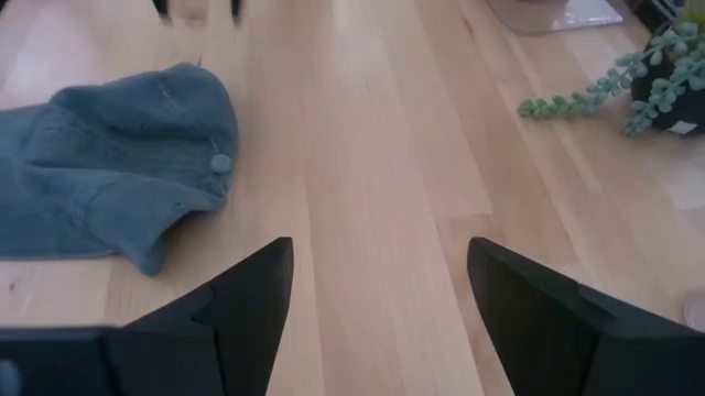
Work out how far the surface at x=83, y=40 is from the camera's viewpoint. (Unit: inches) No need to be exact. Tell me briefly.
The z-distance from the camera to the surface at x=83, y=40 is 15 inches.
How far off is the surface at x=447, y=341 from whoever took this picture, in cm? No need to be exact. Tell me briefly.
The surface at x=447, y=341 appears at a camera distance of 23 centimetres.
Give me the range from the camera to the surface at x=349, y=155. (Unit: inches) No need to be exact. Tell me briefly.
Looking through the camera, the surface at x=349, y=155 is about 12 inches away.
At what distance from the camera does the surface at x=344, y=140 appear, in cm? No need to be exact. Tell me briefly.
The camera is separated from the surface at x=344, y=140 by 32 centimetres.
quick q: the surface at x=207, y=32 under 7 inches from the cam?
No.
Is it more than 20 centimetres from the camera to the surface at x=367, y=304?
Yes.
